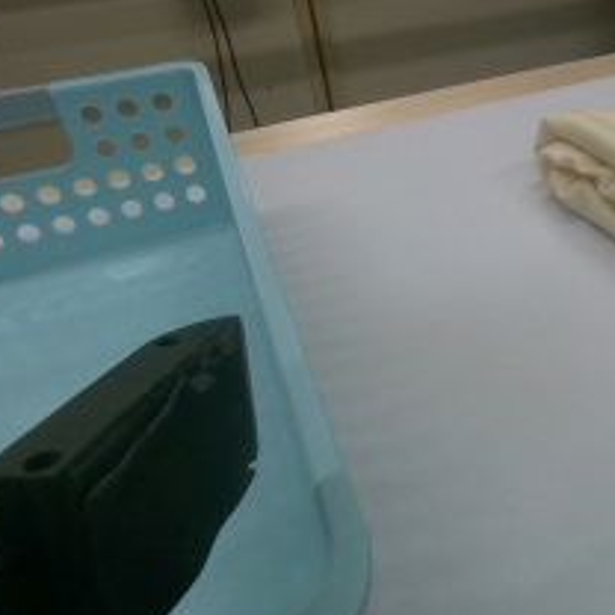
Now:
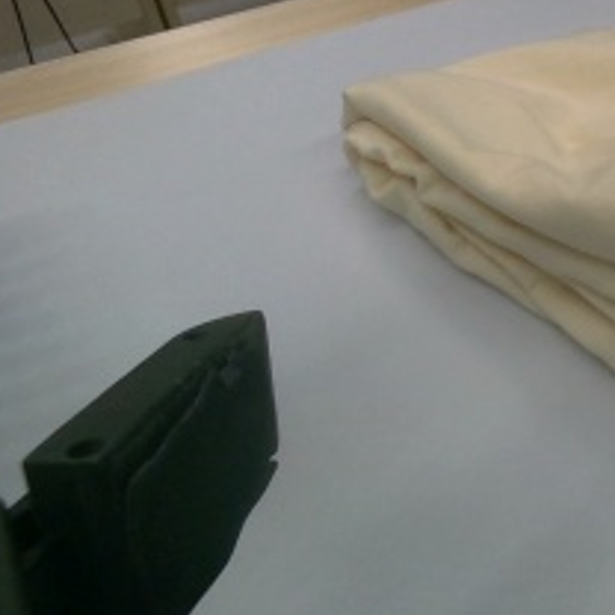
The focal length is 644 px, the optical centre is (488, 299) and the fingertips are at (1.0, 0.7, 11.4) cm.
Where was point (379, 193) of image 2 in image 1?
[566, 193]
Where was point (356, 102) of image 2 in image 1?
[552, 124]
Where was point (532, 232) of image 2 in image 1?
out of view
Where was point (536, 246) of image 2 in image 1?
out of view
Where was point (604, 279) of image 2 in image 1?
out of view
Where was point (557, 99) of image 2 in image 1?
out of view
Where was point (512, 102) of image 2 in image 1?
out of view
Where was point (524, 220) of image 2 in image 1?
out of view
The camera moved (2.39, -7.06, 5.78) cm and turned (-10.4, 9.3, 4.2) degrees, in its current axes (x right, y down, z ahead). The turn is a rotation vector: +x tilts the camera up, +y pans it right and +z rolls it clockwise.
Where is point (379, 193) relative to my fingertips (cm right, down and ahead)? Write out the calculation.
In image 1: (566, 193)
Lens distortion: small
With the camera's turn undone = (566, 193) rotated by (10.4, -9.3, -4.2) degrees = (449, 67)
Parallax in y = 67 - 193 = -126 px
Pixels from centre = 67 - 299 = -232 px
Depth = (focal length * move down - pixels from centre * move ahead) / parallax = (644 * (-7.06) - (-232) * 5.78) / (-126) = (-4546.64 - (-1340.96)) / (-126) = -3205.68 / (-126) = 25.4 cm
Right of the camera = (x - centre x) * depth / focal length = (379 - 488) * 25.4 / 644 = -4.3 cm
Down from the camera = (y - centre y) * depth / focal length = (193 - 299) * 25.4 / 644 = -4.2 cm
From the fingertips = (right, down, depth) - fingertips = (-4.3, -4.2, 25.4) - (1.0, 0.7, 11.4) = (-5.3, -4.9, 14.0) cm
Between the fingers? no
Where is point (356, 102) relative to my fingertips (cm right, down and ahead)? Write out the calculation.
In image 1: (552, 124)
Lens distortion: small
With the camera's turn undone = (552, 124) rotated by (10.4, -9.3, -4.2) degrees = (429, -10)
Parallax in y = -10 - 102 = -112 px
Pixels from centre = -10 - 299 = -309 px
Depth = (focal length * move down - pixels from centre * move ahead) / parallax = (644 * (-7.06) - (-309) * 5.78) / (-112) = (-4546.64 - (-1786.02)) / (-112) = -2760.62 / (-112) = 24.6 cm
Right of the camera = (x - centre x) * depth / focal length = (356 - 488) * 24.6 / 644 = -5.0 cm
Down from the camera = (y - centre y) * depth / focal length = (102 - 299) * 24.6 / 644 = -7.5 cm
From the fingertips = (right, down, depth) - fingertips = (-5.0, -7.5, 24.6) - (1.0, 0.7, 11.4) = (-6.0, -8.2, 13.2) cm
Between the fingers? no
